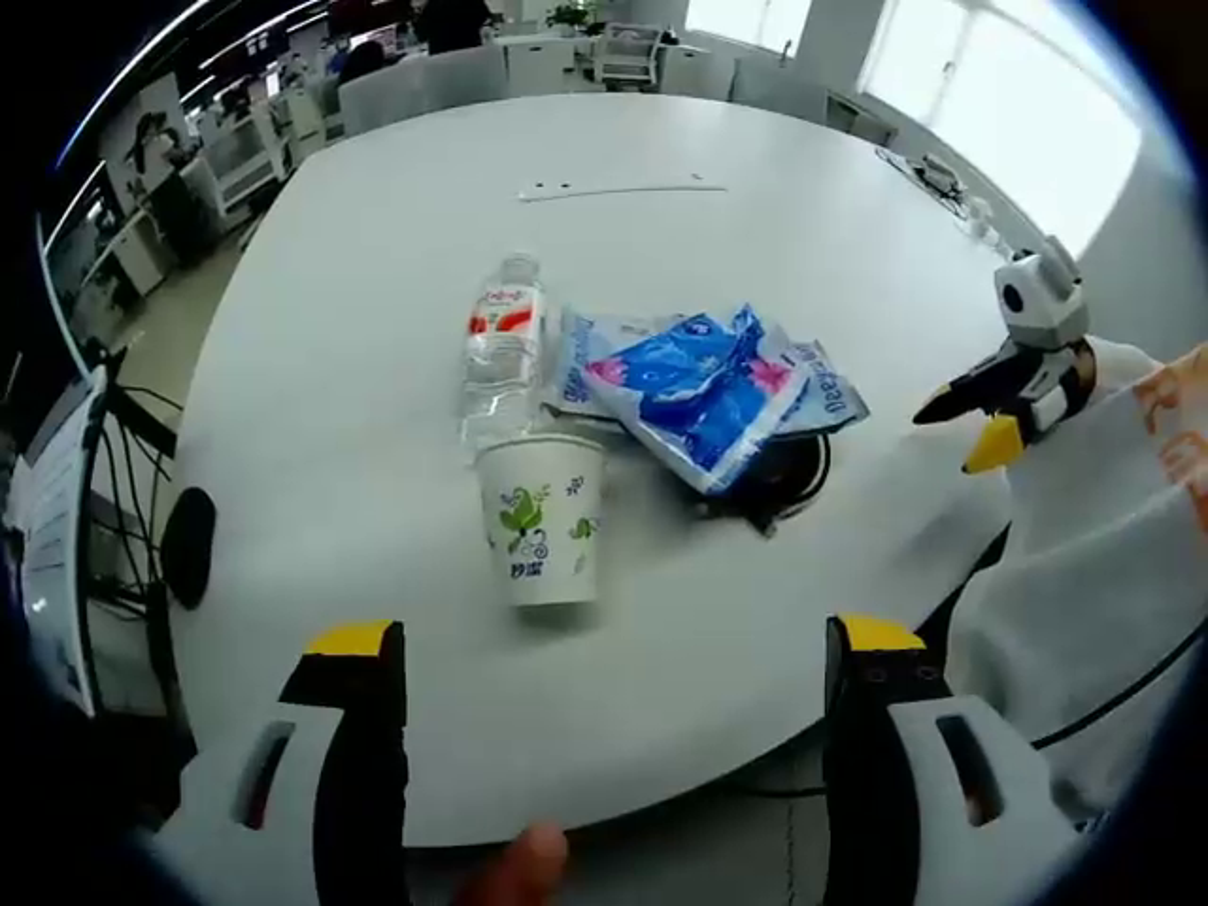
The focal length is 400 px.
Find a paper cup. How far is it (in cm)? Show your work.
Position in the image: (538, 480)
Opposite edges: (539, 435), (539, 603)
Apparent size = 603 − 435 = 168 px
Physical size ≈ 8.1 cm
Distance from the camera = focal length × physical size / apparent size = 400 × 8.1 / 168 = 19.3 cm
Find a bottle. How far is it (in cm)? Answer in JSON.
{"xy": [501, 387], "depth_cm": 22.6}
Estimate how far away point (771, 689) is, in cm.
20.3
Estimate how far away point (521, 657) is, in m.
0.202
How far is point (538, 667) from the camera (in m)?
0.201
